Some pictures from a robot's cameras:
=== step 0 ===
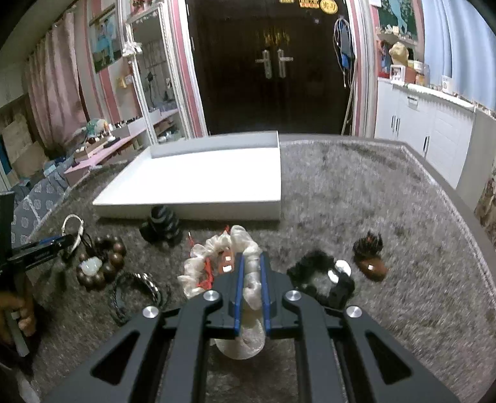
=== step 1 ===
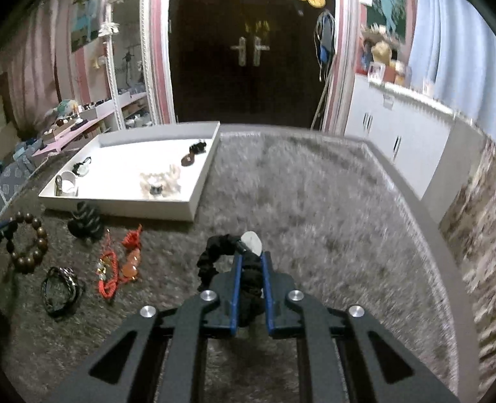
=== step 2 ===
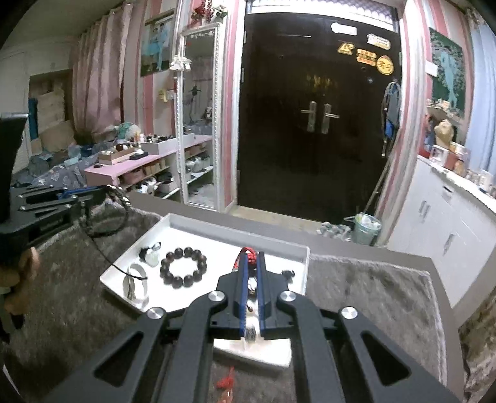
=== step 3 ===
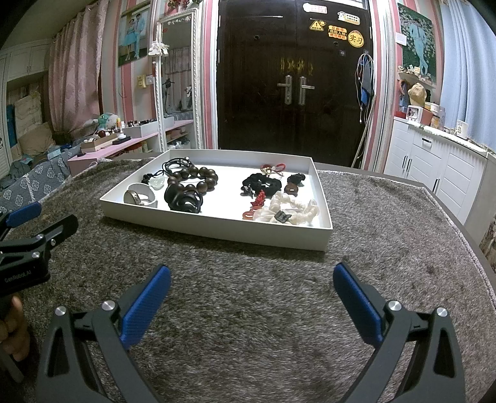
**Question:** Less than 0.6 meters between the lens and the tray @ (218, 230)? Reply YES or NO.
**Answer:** YES.

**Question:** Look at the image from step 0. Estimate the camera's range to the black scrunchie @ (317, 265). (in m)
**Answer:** 0.180 meters.

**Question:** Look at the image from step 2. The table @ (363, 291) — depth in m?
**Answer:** 0.309 meters.

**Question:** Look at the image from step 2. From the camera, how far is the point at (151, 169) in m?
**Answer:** 1.547 meters.

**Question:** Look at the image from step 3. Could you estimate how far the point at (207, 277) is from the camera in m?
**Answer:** 0.184 meters.

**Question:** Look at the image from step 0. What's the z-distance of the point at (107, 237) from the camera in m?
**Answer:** 0.240 meters.

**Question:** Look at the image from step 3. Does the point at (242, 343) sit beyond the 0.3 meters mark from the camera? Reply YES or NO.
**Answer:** NO.

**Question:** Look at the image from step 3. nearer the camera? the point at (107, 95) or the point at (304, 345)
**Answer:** The point at (304, 345).

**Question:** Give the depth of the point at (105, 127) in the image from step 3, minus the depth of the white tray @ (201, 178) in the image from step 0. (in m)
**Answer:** 1.214 meters.

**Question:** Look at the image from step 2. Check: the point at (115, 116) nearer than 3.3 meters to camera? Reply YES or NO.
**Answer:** YES.

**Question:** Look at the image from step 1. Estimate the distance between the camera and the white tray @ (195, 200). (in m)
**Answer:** 0.230 meters.

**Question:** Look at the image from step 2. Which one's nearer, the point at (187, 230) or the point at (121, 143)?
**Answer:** The point at (187, 230).

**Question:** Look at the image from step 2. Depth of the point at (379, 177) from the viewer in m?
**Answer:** 1.518 meters.

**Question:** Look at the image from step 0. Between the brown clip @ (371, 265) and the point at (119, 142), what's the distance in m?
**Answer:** 1.738 meters.

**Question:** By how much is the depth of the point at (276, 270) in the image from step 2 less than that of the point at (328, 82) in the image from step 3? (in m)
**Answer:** 1.066 meters.

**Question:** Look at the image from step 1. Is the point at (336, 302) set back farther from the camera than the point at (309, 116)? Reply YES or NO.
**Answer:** NO.

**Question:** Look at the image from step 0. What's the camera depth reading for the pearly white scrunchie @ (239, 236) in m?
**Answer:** 0.151 meters.

